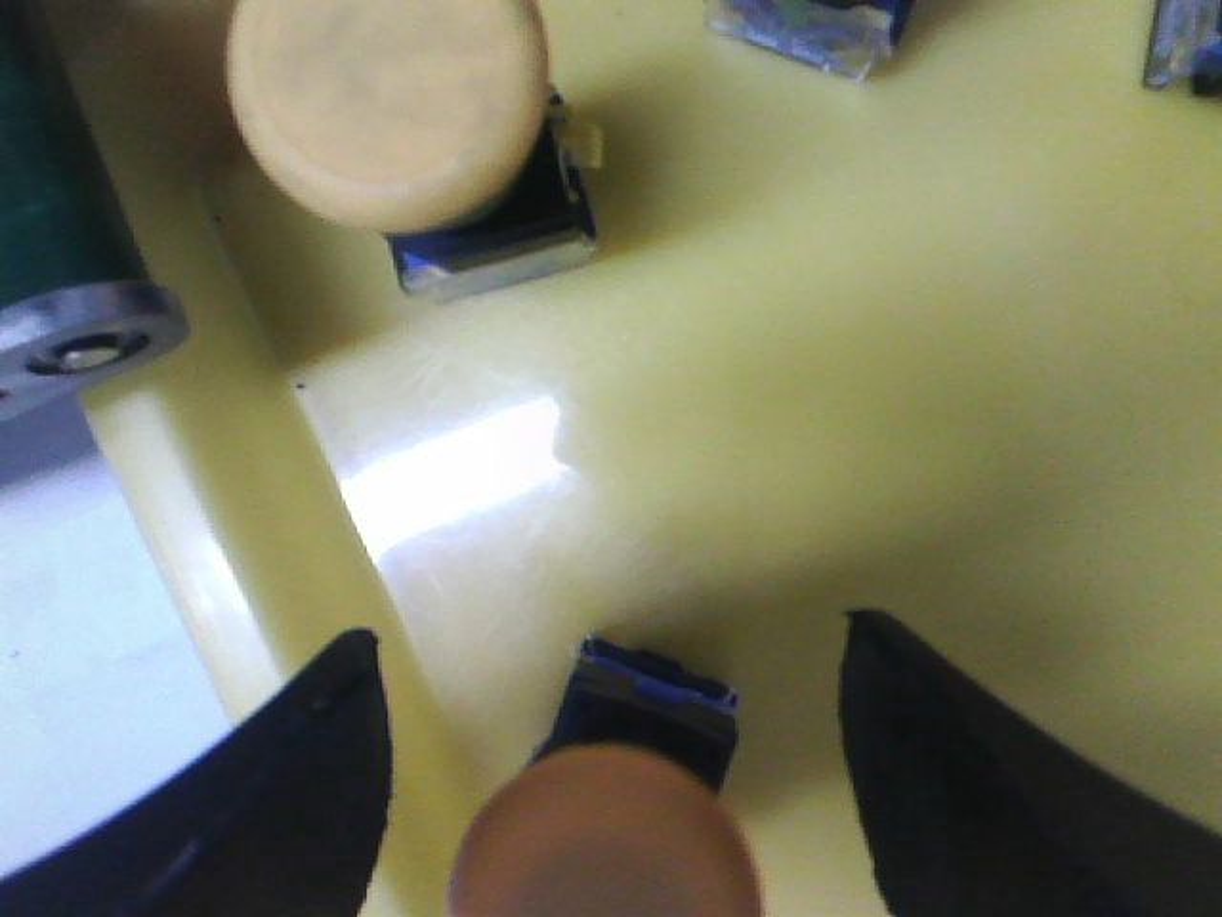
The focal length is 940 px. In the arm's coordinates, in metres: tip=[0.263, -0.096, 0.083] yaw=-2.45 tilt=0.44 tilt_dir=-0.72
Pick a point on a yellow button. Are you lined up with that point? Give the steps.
Yellow button: pixel (392, 113)
Going straight down, the gripper lands at: (652, 625)
Error right in the image ≈ -0.026 m
Error up in the image ≈ 0.069 m
Image right, in the arm's axes = (cos(yaw), sin(yaw)) = (cos(-2.45), sin(-2.45)) = (-0.770, -0.638)
Image up, in the arm's axes = (-sin(yaw), cos(yaw)) = (0.638, -0.770)
Move = error right · image right + error up · image up = -0.026 · (-0.770, -0.638) + 0.069 · (0.638, -0.770) = (0.064, -0.037) m
Target = tip + move = (0.263, -0.096) + (0.064, -0.037) = (0.327, -0.133) m
Length of the move = √(0.064² + (-0.037)²) = 0.074 m
Lined up (within 0.02 m)? 0.074 ≥ 0.02, so no
